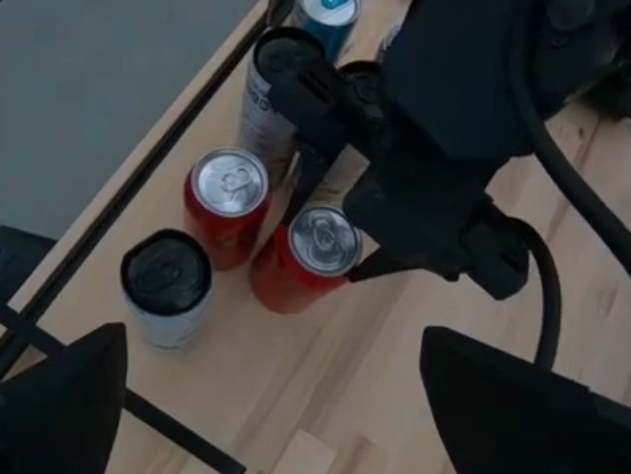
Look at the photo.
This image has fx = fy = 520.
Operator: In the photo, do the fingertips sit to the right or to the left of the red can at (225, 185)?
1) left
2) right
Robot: 2
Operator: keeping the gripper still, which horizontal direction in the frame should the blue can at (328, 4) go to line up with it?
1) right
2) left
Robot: 2
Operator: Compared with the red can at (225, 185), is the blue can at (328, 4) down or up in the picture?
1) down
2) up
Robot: 2
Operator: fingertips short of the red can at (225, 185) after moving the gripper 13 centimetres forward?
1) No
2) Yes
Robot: 2
